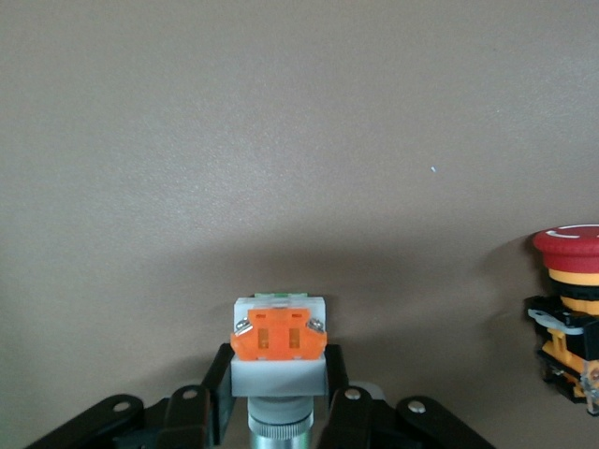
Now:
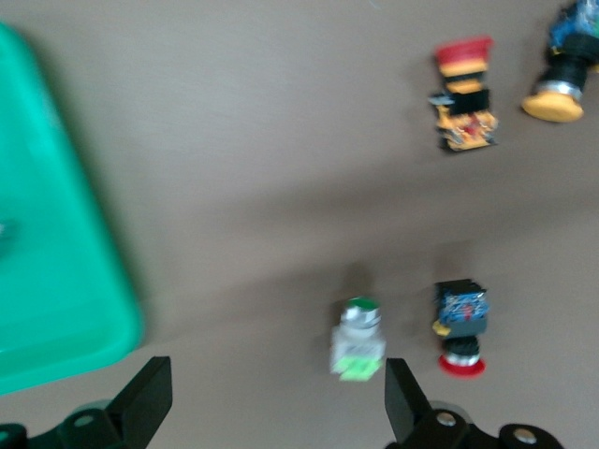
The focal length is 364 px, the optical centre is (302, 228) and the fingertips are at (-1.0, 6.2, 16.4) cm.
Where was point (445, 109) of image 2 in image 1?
[563, 336]
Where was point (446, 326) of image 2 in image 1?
out of view
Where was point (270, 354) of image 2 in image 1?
out of view
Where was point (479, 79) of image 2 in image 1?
out of view
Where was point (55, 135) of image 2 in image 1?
out of view
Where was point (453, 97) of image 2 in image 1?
[581, 323]
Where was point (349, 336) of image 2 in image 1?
out of view
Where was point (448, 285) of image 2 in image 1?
out of view
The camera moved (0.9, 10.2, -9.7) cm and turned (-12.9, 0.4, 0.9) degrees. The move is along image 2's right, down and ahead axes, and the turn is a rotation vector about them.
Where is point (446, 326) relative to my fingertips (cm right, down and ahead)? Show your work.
In image 1: out of view, so can't triangulate
Depth by eye: about 30.6 cm
Right of the camera = (x - centre x) * depth / focal length = (446 - 302) * 30.6 / 364 = 12.1 cm
Down from the camera = (y - centre y) * depth / focal length = (326 - 228) * 30.6 / 364 = 8.2 cm
Offset = (right, down, depth) - fingertips = (12.1, 8.2, 30.6) - (-1.0, 6.2, 16.4) = (13.1, 2.0, 14.2) cm
Would closing now pinch that exact spot? no
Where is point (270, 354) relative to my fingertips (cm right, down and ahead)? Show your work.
In image 1: out of view, so can't triangulate
Depth by eye: about 32.8 cm
Right of the camera = (x - centre x) * depth / focal length = (270 - 302) * 32.8 / 364 = -2.9 cm
Down from the camera = (y - centre y) * depth / focal length = (354 - 228) * 32.8 / 364 = 11.4 cm
Offset = (right, down, depth) - fingertips = (-2.9, 11.4, 32.8) - (-1.0, 6.2, 16.4) = (-1.9, 5.2, 16.4) cm
Would closing now pinch that exact spot? no
